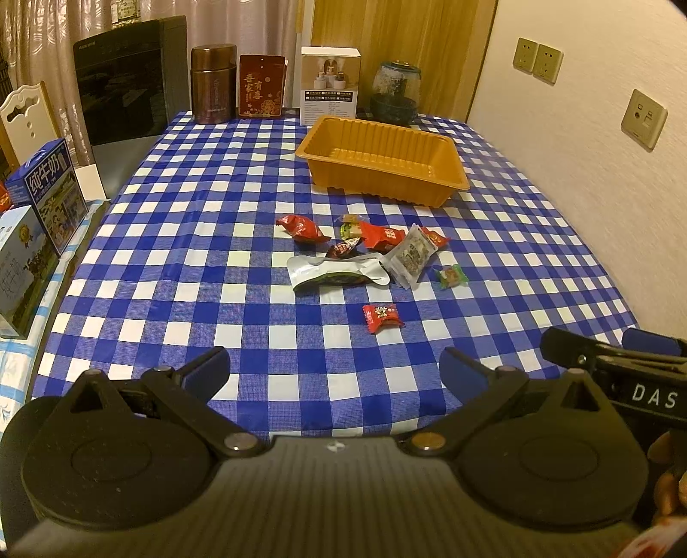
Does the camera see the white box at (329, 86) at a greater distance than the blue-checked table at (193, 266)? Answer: Yes
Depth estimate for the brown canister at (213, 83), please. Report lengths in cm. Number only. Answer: 61.0
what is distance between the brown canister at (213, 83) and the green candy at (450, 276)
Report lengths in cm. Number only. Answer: 65.2
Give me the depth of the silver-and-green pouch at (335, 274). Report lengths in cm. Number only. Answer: 35.5
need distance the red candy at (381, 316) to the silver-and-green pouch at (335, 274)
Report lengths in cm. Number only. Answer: 6.9
